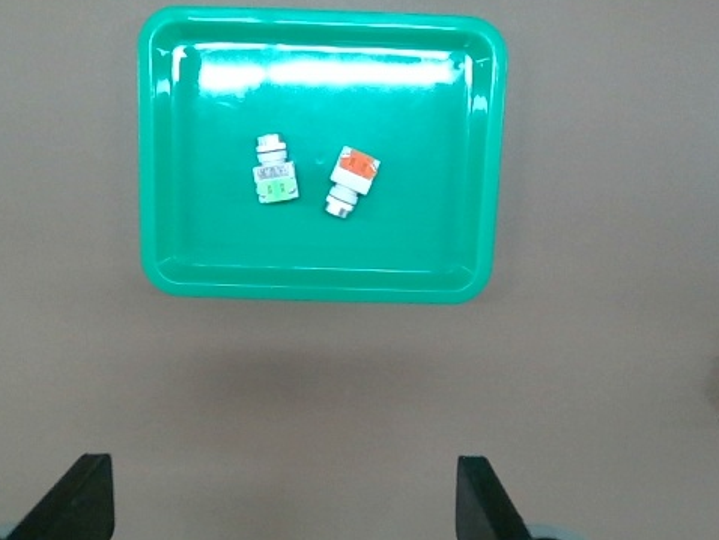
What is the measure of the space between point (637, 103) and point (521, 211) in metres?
0.150

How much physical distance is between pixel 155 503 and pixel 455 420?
330mm

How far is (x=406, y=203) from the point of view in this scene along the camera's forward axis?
575mm

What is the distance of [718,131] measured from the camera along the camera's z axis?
1.904 feet

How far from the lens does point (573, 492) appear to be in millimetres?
647

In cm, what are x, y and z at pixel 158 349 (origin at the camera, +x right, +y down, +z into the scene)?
(-20.5, 8.1, 58.4)

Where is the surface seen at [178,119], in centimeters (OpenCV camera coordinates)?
(-17.3, -14.4, 54.2)

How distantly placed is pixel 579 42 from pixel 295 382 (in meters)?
0.432

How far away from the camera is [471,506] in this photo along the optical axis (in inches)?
5.41

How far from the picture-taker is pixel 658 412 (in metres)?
0.635

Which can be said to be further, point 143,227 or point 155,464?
point 155,464

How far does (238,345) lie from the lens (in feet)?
1.934

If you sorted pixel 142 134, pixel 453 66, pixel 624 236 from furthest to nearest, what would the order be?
pixel 624 236, pixel 453 66, pixel 142 134

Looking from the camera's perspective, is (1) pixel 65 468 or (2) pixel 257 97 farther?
(1) pixel 65 468

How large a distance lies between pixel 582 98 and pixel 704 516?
0.472 m

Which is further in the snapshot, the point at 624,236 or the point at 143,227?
the point at 624,236

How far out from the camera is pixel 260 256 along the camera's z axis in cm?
57.4

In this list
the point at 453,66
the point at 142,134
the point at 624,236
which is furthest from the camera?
the point at 624,236

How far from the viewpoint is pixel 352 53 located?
543 millimetres

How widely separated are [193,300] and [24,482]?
0.897 feet

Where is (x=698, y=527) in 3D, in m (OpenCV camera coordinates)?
(0.369, 0.280, 0.666)

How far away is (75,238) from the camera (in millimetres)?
557

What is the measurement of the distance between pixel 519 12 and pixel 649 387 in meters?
0.402
